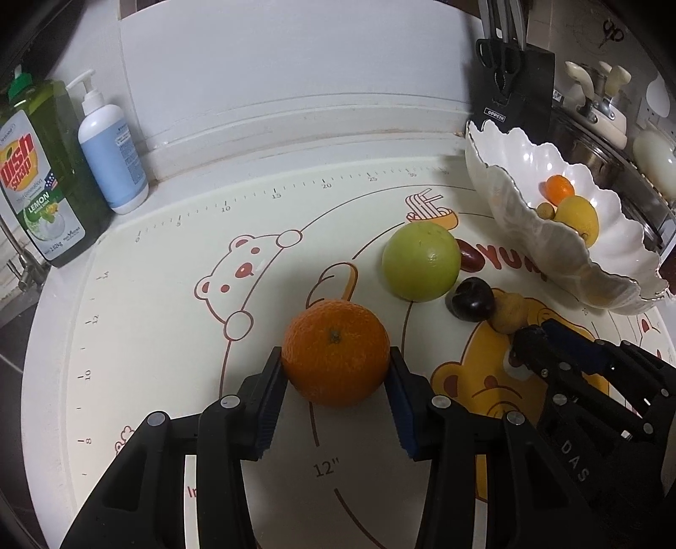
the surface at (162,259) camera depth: 18.2 centimeters
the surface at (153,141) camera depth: 23.4 centimeters
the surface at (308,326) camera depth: 10.0 centimeters
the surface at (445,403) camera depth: 7.3 centimeters
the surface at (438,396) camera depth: 7.6 centimeters
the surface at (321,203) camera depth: 22.1 centimeters
